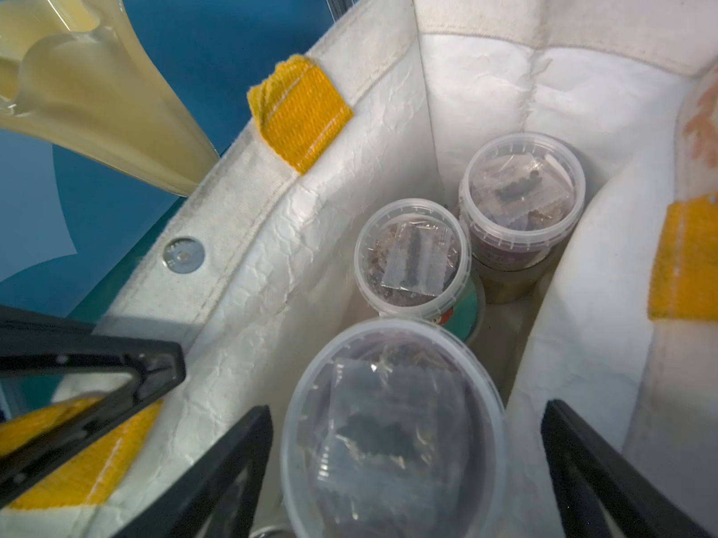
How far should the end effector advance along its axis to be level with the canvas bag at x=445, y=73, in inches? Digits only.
5
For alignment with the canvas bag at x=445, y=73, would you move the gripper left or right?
right
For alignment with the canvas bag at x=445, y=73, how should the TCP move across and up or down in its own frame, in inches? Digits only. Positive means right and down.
1, -4
